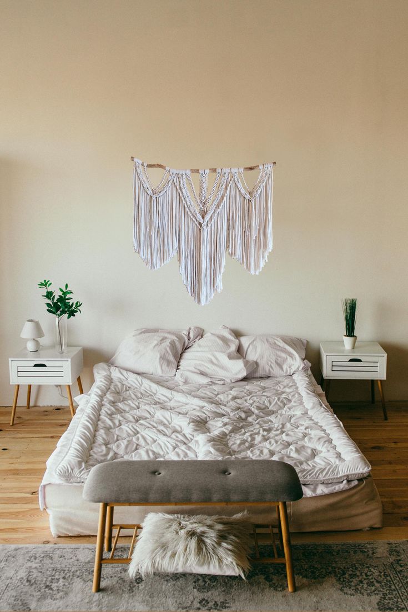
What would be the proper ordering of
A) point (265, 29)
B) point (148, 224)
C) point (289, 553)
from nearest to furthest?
point (289, 553), point (148, 224), point (265, 29)

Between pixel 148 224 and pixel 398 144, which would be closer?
pixel 148 224

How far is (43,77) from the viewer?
3.76m

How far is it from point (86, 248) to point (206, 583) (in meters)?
2.55

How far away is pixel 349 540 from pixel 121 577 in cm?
96

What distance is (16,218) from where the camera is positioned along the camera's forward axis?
387cm

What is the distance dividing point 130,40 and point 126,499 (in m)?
3.15

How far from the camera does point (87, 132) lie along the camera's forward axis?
3.81m

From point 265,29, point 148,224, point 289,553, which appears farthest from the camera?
point 265,29

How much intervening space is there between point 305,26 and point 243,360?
2355mm

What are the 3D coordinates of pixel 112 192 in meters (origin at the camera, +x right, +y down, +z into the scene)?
(-0.66, -0.82, 3.86)

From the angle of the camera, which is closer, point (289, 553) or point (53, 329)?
point (289, 553)

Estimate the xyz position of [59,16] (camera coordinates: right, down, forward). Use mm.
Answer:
(-1002, -2010, 3717)

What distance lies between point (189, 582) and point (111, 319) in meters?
2.27

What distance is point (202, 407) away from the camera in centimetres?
309

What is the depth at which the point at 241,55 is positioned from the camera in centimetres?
375

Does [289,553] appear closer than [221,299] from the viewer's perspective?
Yes

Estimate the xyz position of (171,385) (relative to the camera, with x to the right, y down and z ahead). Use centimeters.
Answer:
(-21, 52, 350)

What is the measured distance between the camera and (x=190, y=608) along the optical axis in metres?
1.89

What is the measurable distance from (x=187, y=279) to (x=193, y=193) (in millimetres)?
487

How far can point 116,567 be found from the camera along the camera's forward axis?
2113 millimetres

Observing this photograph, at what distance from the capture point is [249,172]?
3766mm

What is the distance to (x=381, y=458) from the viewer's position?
3080 mm
